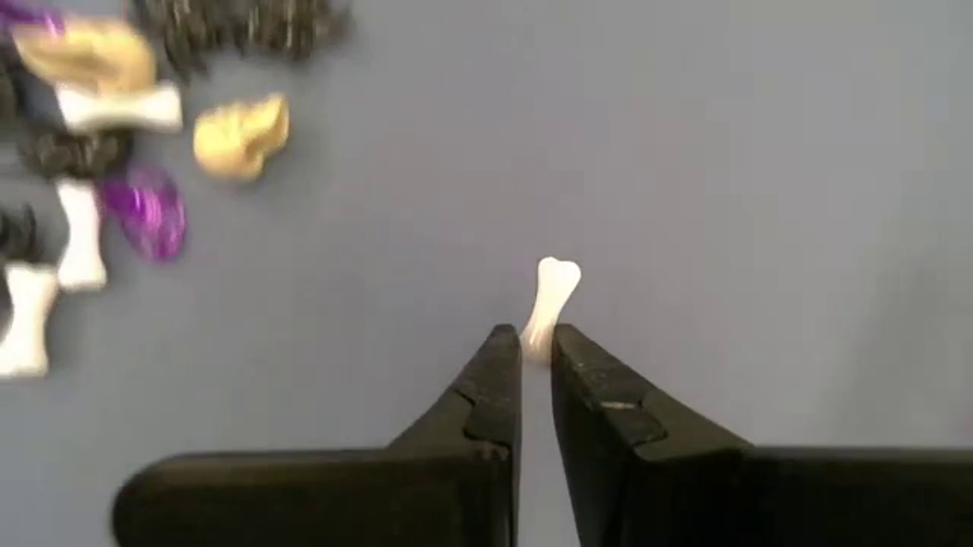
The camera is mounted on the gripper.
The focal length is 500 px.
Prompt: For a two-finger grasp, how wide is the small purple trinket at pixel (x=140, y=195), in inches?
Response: 0.6 inches

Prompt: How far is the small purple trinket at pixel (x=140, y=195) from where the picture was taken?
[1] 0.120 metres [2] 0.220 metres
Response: 1

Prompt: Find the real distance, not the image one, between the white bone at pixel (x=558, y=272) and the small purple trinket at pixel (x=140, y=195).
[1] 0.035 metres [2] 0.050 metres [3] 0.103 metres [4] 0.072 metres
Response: 3

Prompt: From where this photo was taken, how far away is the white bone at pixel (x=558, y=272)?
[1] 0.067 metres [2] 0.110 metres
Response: 2

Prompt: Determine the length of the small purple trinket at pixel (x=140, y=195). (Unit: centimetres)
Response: 2.3 centimetres

